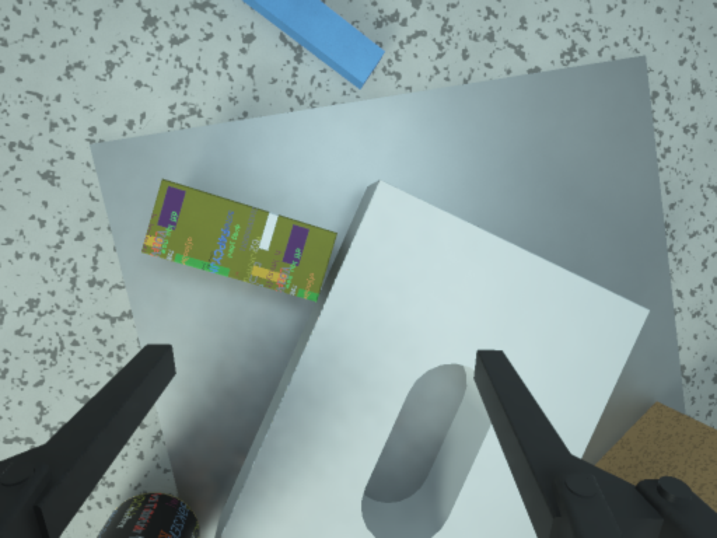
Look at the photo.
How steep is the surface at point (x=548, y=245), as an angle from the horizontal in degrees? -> 0
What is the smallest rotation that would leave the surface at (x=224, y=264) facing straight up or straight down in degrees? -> 0
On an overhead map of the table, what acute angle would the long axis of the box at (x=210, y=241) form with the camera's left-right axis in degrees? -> 17
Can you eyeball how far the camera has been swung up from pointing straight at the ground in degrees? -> 10
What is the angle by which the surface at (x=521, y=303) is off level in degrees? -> 0
